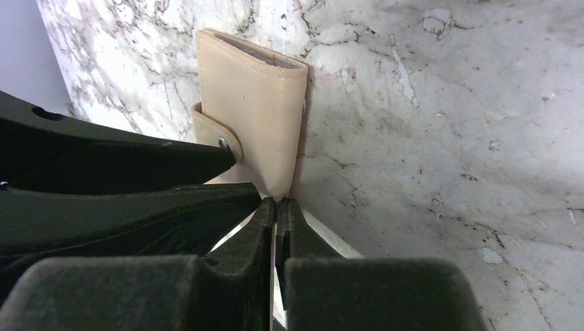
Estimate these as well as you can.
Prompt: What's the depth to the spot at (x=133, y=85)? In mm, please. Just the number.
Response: 268

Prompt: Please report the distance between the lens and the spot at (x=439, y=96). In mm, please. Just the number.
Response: 89

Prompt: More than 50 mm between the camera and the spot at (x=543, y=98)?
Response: yes

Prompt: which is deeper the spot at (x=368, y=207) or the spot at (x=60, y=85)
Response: spot at (x=60, y=85)

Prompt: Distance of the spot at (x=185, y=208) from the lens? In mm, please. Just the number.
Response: 110

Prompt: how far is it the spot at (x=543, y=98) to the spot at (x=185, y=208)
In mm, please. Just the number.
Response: 113

